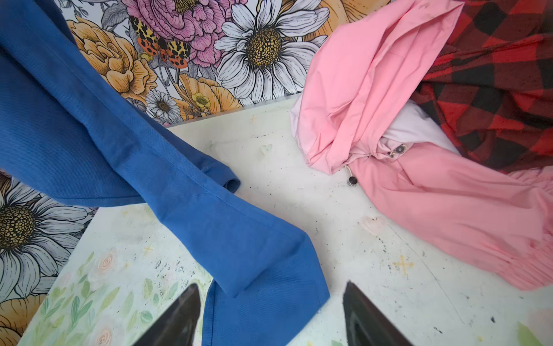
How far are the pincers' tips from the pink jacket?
28 cm

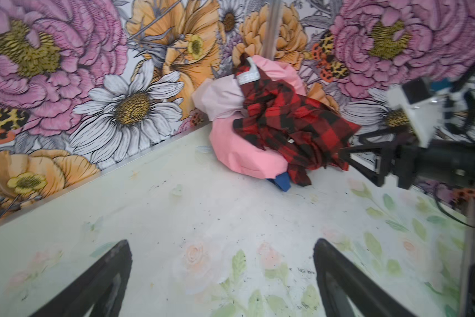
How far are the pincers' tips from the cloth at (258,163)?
38 cm

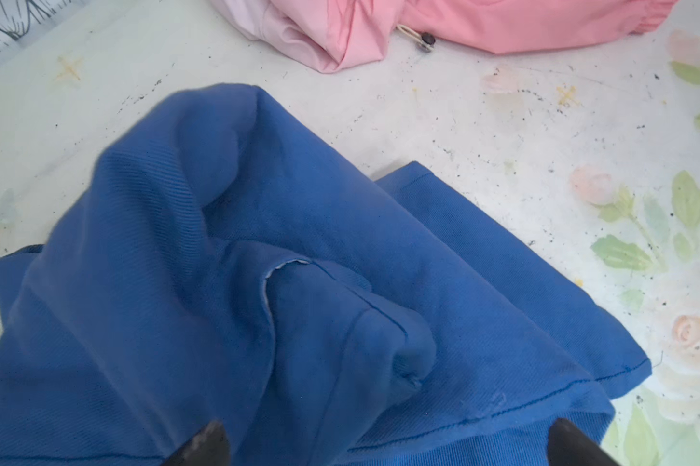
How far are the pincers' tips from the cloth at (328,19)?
31 cm

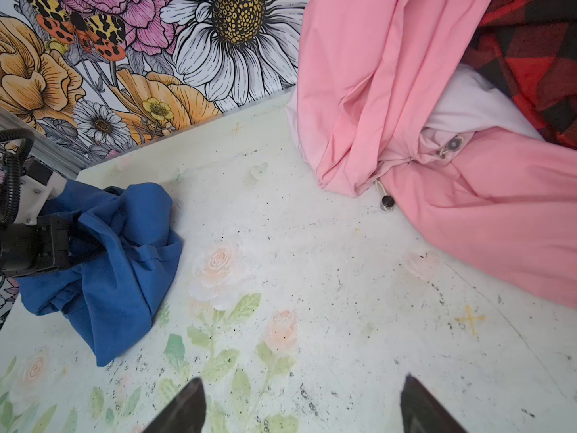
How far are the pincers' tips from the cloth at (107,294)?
40 cm

